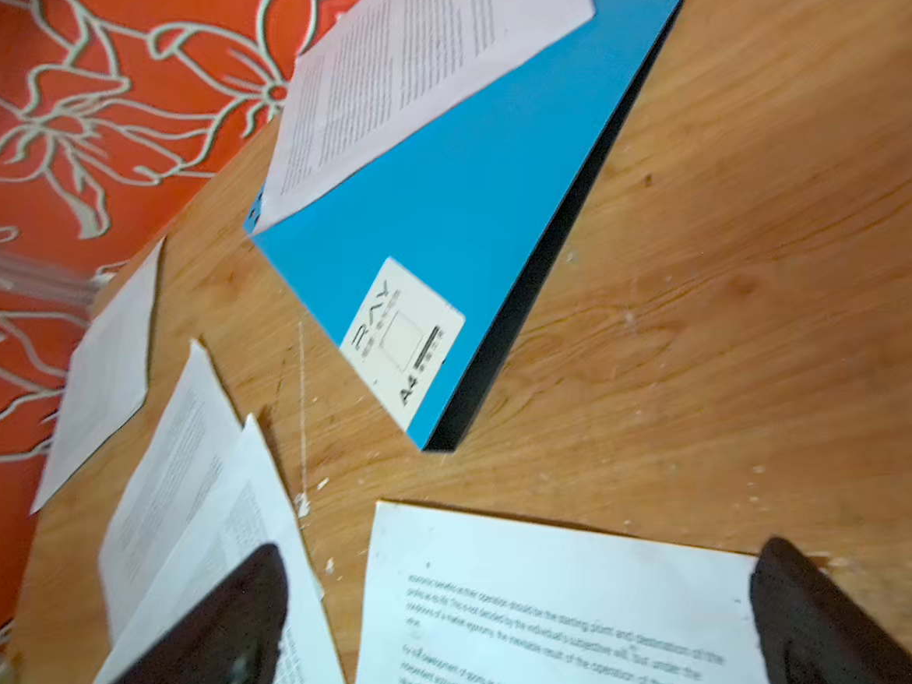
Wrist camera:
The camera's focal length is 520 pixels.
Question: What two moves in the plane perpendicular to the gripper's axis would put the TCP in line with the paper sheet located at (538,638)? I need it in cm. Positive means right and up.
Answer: (0.7, -12.0)

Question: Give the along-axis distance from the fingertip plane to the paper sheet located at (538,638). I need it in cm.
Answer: 5.7

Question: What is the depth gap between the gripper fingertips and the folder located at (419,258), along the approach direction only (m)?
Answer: 0.196

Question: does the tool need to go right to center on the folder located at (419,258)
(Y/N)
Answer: N

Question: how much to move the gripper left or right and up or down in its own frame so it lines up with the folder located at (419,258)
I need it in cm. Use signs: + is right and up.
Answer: (-5.4, -3.6)

